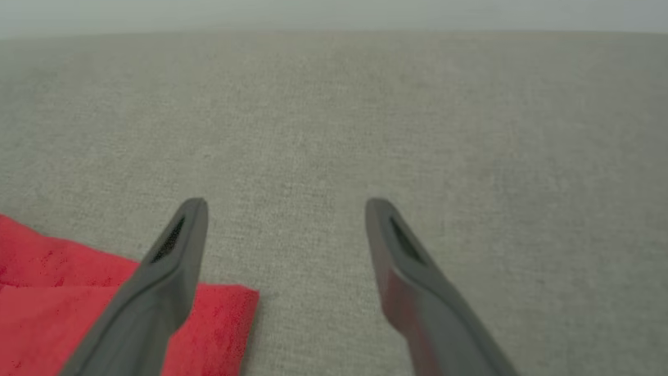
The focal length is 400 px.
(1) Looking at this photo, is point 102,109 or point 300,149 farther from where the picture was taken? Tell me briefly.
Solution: Point 102,109, I'd say.
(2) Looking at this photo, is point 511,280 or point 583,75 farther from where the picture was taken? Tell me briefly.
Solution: Point 583,75, I'd say.
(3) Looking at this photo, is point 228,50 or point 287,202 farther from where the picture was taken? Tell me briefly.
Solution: Point 228,50, I'd say.
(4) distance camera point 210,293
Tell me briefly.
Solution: 7.4 inches.
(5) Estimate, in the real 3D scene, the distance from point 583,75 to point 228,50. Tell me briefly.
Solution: Roughly 11.9 inches in a straight line.
